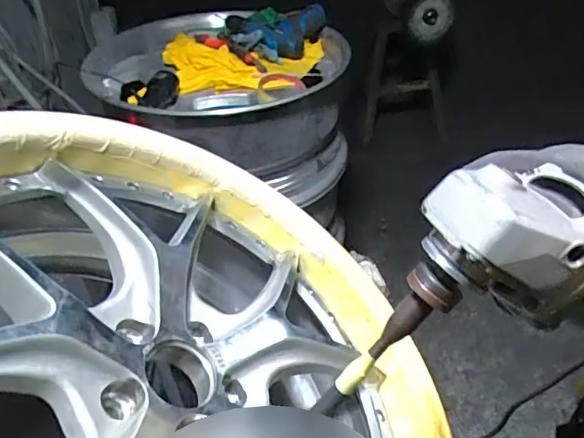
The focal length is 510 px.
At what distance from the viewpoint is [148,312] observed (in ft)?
1.398

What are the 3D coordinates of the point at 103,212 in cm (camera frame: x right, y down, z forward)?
(-16.5, -0.6, 45.2)

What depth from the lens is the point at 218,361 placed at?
1.412 feet

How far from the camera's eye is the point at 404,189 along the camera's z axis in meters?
1.744

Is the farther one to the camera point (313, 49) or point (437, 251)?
point (313, 49)

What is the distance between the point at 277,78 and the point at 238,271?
408mm

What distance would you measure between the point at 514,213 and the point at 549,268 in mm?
36

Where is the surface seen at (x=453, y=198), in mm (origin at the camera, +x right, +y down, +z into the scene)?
(82, -10, 255)

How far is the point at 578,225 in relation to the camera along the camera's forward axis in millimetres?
253

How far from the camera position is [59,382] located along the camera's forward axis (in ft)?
1.137

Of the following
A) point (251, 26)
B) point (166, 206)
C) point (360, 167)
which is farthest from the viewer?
point (360, 167)

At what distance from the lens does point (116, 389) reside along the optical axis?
0.386m

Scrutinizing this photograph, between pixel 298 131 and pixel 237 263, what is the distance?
1.071 ft

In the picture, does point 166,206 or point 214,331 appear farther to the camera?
point 166,206

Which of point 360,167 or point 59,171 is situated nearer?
point 59,171

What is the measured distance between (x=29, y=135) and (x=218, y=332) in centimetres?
24.0

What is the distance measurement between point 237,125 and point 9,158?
40.7 centimetres

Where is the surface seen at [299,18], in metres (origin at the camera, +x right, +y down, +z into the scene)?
(0.014, -0.383, 0.970)

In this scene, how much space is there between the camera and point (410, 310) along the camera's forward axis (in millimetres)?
281

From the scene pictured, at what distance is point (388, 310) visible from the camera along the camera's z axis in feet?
1.868

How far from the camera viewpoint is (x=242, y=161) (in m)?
0.864

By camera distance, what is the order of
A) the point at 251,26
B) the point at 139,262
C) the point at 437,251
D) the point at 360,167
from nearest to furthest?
the point at 437,251
the point at 139,262
the point at 251,26
the point at 360,167

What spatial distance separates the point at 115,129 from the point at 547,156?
0.390 m
